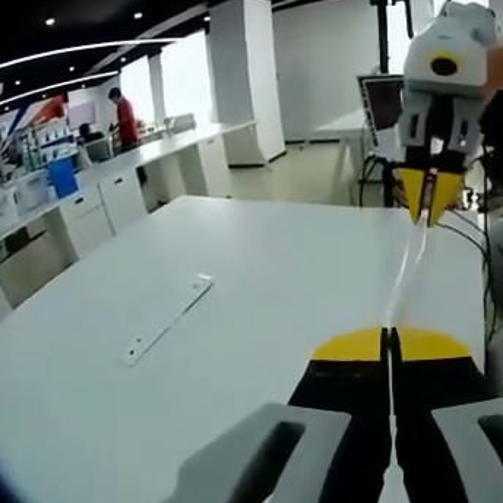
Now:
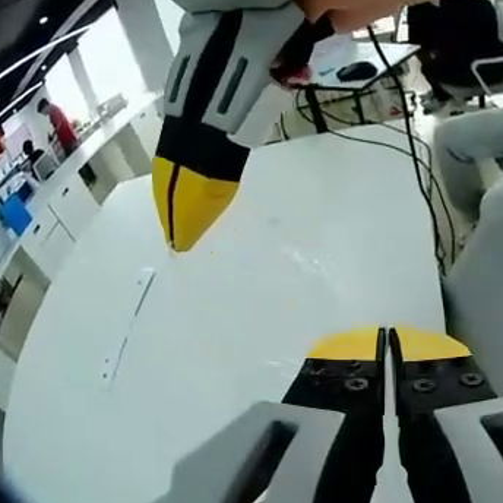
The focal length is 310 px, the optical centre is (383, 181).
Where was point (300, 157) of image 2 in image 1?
[370, 223]
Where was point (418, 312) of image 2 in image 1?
hidden
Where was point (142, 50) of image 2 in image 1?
[221, 82]
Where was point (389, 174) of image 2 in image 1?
[450, 252]
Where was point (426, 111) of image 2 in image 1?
[480, 210]
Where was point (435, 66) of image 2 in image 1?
[496, 168]
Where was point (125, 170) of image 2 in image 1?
[178, 186]
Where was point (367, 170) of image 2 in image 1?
[431, 247]
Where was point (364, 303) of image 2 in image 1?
hidden
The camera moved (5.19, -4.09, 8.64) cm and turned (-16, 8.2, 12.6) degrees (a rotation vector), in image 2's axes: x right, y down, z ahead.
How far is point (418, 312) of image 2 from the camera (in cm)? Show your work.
Match in image 1: hidden, so can't triangulate
Depth ≈ 37.7 cm
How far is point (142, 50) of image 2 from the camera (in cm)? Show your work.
Match in image 1: (221, 82)
Lens distortion: too large to triangulate
Depth ≈ 304.0 cm
